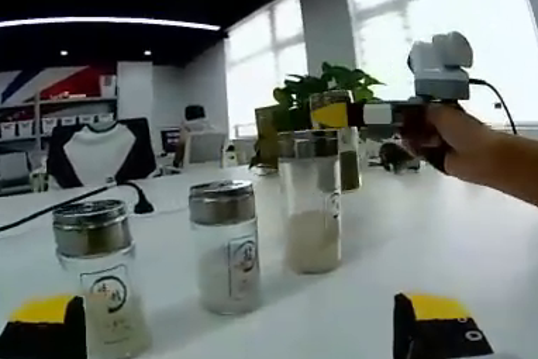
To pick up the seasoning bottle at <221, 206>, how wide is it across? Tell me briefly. Approximately 4.1 centimetres.
